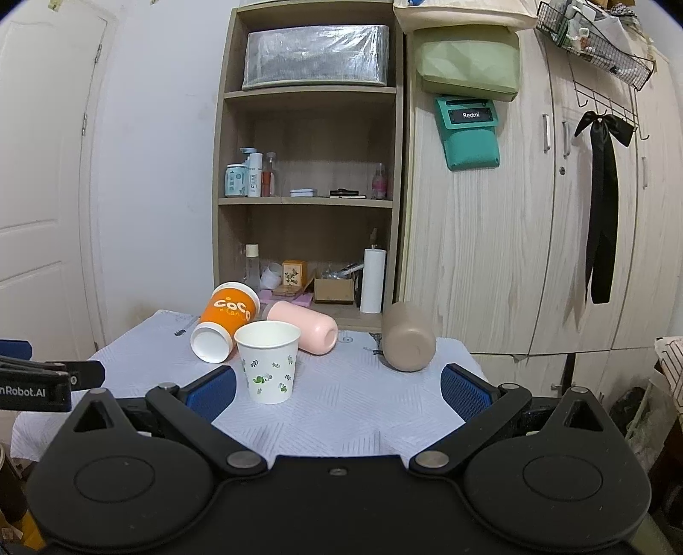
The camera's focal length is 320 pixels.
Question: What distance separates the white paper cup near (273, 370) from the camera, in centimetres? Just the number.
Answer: 33.9

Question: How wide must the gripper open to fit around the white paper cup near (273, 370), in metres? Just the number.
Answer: 0.063

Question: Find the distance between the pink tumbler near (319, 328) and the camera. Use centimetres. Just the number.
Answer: 46.7

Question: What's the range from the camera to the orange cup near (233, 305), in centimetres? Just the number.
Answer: 47.9

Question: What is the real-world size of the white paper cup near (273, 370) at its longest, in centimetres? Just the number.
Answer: 10.1

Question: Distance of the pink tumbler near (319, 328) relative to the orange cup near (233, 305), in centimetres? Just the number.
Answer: 14.0

